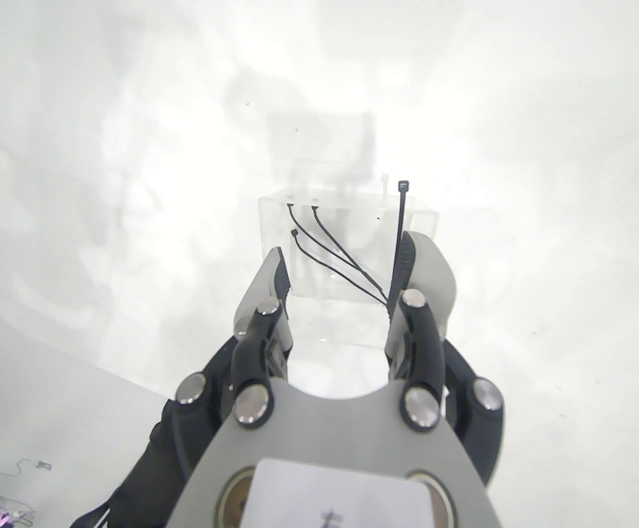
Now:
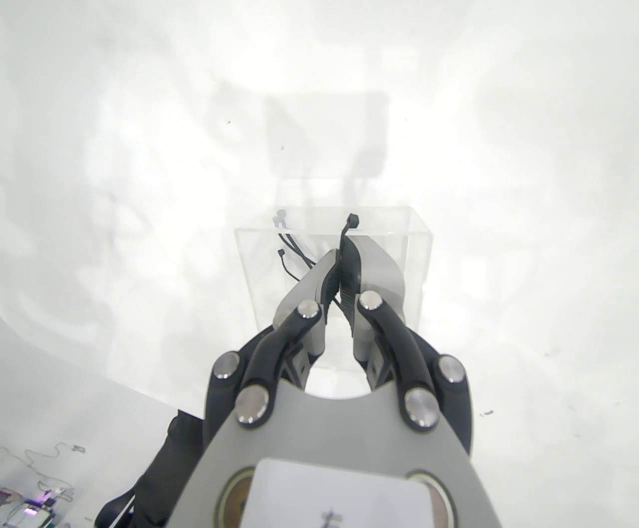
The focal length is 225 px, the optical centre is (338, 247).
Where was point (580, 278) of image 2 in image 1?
[558, 256]
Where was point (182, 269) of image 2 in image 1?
[189, 249]
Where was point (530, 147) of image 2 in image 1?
[515, 136]
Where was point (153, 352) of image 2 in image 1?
[150, 337]
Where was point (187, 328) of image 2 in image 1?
[189, 310]
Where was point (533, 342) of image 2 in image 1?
[519, 318]
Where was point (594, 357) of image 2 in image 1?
[572, 332]
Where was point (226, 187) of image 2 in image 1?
[240, 166]
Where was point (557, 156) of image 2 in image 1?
[537, 144]
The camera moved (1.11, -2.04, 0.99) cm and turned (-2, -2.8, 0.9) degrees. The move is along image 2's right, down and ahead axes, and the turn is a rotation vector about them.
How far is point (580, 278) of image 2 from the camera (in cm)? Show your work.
Match in image 1: (558, 256)
Lens distortion: small
Corrected for the turn = (558, 256) rotated by (2, 2.8, -0.9) degrees = (581, 245)
Disparity in y = 245 − 278 = -33 px
Pixels from centre = 245 − 247 = -2 px
Depth = (focal length × move down − pixels from centre × move ahead) / disparity = (225 × (-2.04) − (-2) × 0.99) / (-33) = (-459 − (-1.98)) / (-33) = -457.02 / (-33) = 13.8 cm
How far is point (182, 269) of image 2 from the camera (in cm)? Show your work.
Match in image 1: (189, 249)
Lens distortion: small
Corrected for the turn = (189, 249) rotated by (2, 2.8, -0.9) degrees = (204, 243)
Disparity in y = 243 − 269 = -26 px
Pixels from centre = 243 − 247 = -4 px
Depth = (focal length × move down − pixels from centre × move ahead) / disparity = (225 × (-2.04) − (-4) × 0.99) / (-26) = (-459 − (-3.96)) / (-26) = -455.04 / (-26) = 17.5 cm
